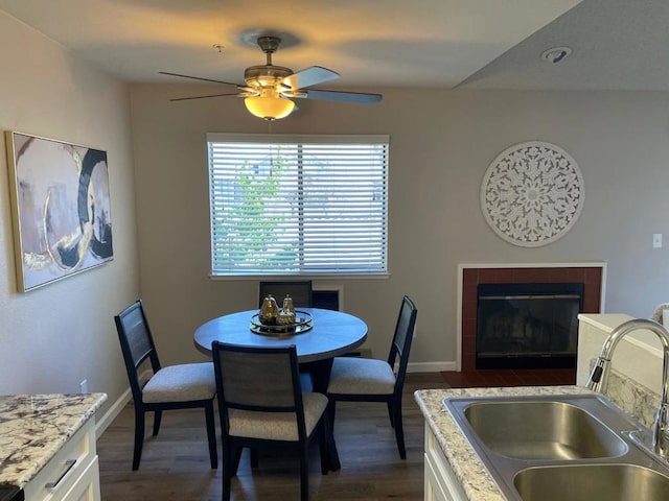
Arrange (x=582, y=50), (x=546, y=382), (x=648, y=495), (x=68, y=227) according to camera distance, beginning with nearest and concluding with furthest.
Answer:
(x=648, y=495) < (x=68, y=227) < (x=582, y=50) < (x=546, y=382)

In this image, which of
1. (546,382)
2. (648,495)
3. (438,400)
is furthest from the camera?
(546,382)

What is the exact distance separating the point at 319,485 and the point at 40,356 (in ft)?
5.34

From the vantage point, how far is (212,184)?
3846 millimetres

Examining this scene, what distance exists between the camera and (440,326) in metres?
4.10

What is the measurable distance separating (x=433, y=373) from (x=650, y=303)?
207 centimetres

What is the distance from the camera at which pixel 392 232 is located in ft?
13.0

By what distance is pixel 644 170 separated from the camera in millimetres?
4055

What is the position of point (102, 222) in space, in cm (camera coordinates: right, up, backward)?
(-155, 19, -311)

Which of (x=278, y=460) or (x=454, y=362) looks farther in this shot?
(x=454, y=362)

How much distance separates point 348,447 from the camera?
2.92 m

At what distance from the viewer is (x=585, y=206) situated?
4.04 meters

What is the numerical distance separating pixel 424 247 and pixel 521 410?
2499 mm

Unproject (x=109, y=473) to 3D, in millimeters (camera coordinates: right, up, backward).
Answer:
(-1290, -1278, -2658)

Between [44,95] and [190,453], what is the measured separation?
2215mm

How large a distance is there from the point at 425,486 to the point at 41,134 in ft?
8.18

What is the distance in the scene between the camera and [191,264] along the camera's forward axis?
12.7ft

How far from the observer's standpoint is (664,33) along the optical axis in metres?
3.05

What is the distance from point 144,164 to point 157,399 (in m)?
1.98

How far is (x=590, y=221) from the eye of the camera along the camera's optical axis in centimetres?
406

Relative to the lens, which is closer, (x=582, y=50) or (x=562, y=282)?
(x=582, y=50)

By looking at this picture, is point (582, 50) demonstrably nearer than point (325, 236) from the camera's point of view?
Yes

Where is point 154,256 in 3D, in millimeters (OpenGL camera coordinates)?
(-1494, -48, -3846)
